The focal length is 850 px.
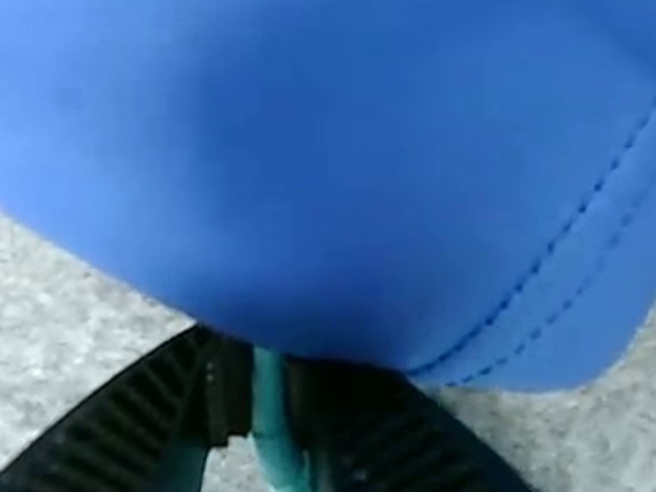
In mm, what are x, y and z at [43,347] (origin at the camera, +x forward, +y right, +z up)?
(116, -39, -14)

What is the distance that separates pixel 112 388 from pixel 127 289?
0.042 feet

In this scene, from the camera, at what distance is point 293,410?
11.3cm

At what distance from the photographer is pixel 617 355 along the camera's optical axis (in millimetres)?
118

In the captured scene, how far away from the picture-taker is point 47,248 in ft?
0.351

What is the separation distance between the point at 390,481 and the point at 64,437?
37mm

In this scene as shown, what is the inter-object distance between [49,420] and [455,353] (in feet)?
0.200

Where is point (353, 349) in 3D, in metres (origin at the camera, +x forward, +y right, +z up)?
(0.101, 0.003, -0.012)

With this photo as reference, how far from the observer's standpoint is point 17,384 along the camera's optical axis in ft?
0.394

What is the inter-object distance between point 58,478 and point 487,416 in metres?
0.061

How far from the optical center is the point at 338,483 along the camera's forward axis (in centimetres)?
9.2

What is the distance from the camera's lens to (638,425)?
0.414 feet

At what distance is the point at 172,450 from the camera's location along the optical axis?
3.84 inches

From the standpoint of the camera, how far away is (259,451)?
12.2 cm

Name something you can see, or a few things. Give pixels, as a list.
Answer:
- blue shirt (286, 38)
